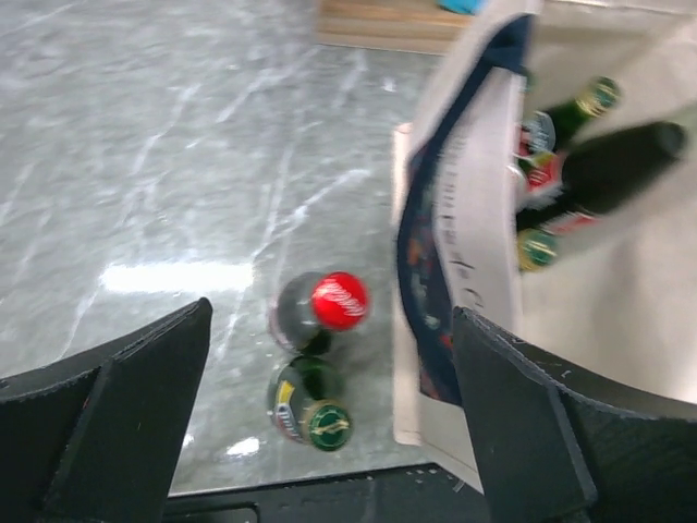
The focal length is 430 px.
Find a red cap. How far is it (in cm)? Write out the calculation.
Location: (340, 294)
Endpoints: (320, 281), (360, 321)
Size in the image = sqrt((360 - 320)^2 + (321 - 281)^2) = 57 px
True size ≈ 2.6 cm
Depth = focal length * true size / size in the image = 430 * 2.6 / 57 = 19.6 cm
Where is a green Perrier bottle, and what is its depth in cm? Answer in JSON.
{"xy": [550, 130], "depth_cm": 36.2}
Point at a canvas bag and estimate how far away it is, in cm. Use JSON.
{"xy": [613, 307], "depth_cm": 34.7}
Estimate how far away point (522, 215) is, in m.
0.361
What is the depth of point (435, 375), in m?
0.278
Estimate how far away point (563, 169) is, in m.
0.317
